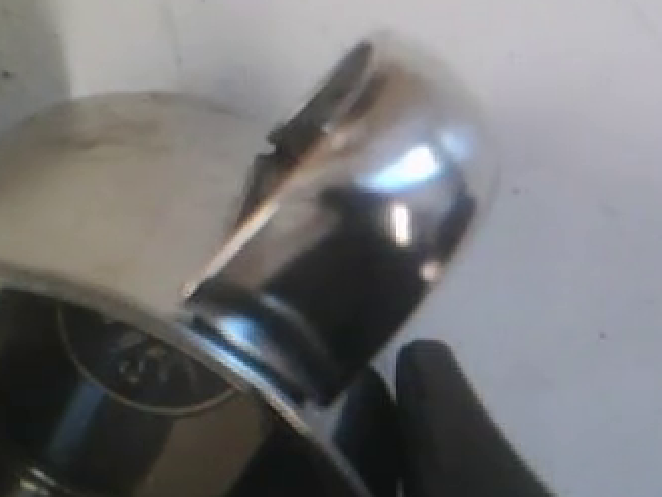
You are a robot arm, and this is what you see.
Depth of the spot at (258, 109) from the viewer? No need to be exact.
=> Roughly 17 centimetres
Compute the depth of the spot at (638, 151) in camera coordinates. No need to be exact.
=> Roughly 15 centimetres
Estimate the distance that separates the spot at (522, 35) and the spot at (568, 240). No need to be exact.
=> Roughly 3 centimetres
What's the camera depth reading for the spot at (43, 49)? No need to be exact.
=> Roughly 18 centimetres
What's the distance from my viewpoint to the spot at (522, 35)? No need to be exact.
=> Roughly 15 centimetres
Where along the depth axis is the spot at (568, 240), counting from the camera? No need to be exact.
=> Roughly 16 centimetres
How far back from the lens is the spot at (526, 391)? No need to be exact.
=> Roughly 16 centimetres
